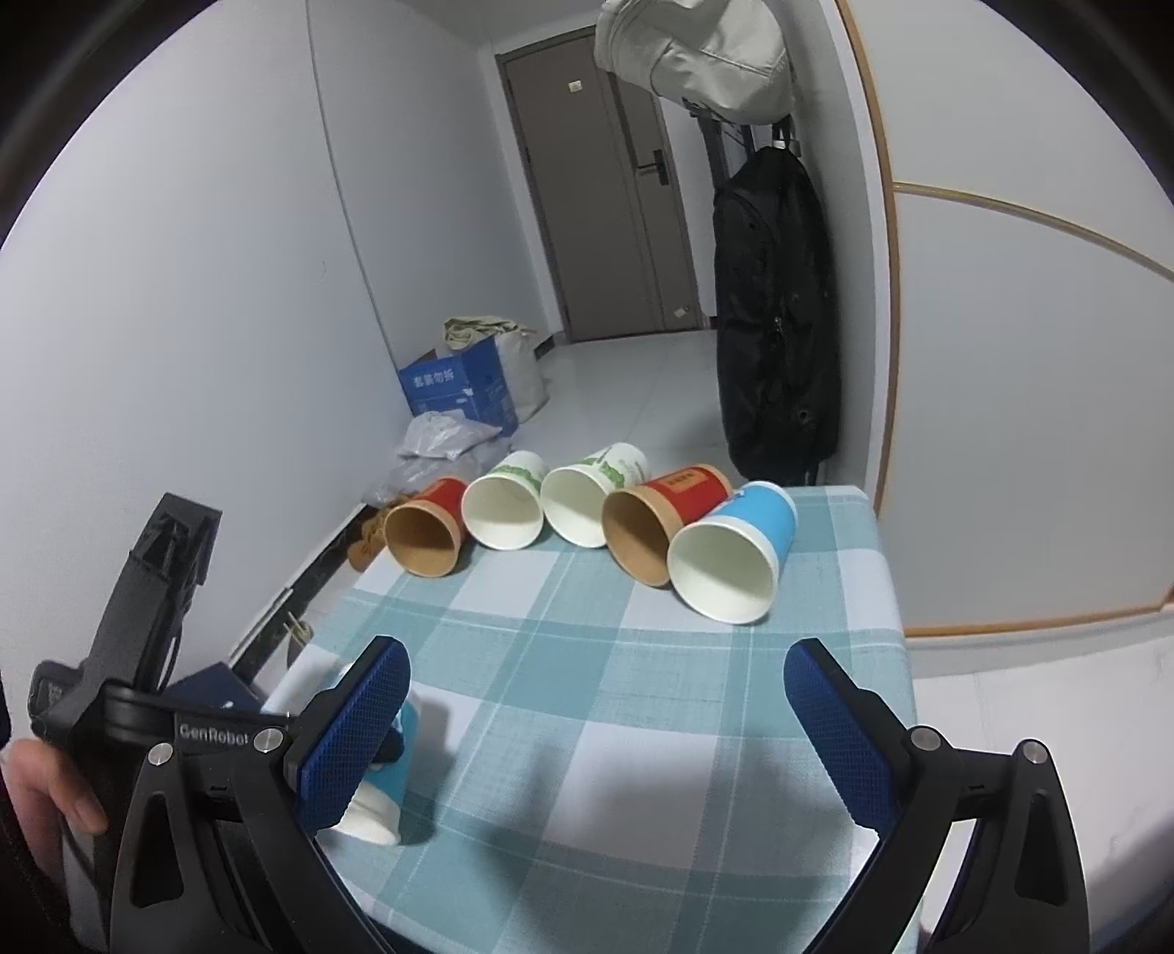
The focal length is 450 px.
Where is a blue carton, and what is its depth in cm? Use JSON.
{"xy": [470, 382], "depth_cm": 142.4}
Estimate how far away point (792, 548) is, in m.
0.31
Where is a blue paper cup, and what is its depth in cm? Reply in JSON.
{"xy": [727, 561], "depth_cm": 27.6}
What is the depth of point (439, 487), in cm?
38.9
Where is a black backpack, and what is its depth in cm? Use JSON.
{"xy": [776, 286], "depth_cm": 44.3}
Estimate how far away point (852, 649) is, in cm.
22.9
